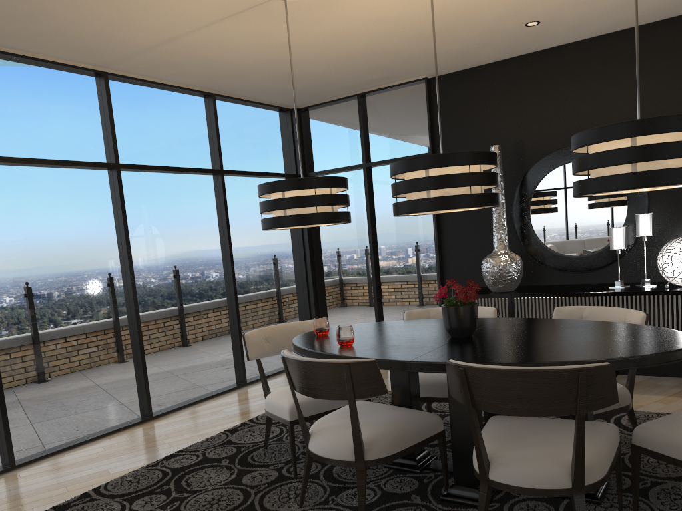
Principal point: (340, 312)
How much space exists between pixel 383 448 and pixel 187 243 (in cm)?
316

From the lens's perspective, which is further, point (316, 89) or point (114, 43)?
point (316, 89)

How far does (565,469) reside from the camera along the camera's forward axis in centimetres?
223

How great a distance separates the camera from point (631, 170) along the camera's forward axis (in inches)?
92.0

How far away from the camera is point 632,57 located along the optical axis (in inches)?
178

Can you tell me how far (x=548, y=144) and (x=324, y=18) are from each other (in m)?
2.25

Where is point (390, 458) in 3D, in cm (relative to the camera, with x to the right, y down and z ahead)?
(23, 67, 269)

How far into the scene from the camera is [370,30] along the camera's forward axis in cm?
407

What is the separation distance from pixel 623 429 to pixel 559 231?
1990 mm

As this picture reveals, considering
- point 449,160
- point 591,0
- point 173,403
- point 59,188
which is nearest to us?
point 449,160

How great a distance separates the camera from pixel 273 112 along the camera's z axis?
6074 mm

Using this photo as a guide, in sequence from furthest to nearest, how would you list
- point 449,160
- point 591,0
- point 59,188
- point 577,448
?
point 59,188 > point 591,0 > point 449,160 > point 577,448

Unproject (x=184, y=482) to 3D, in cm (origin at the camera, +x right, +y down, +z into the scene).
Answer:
(-90, 98, 338)

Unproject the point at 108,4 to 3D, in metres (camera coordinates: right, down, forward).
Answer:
(-1.30, -1.72, 3.28)

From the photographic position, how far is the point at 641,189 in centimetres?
244

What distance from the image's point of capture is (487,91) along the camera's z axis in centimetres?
518

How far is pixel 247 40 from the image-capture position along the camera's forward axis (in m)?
4.06

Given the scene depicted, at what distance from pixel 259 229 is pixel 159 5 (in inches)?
107

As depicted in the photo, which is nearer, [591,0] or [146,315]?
[591,0]

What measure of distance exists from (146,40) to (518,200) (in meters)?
3.21

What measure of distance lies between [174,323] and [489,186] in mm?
3039

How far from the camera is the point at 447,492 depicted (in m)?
2.90

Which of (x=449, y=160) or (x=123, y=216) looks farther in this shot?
(x=123, y=216)
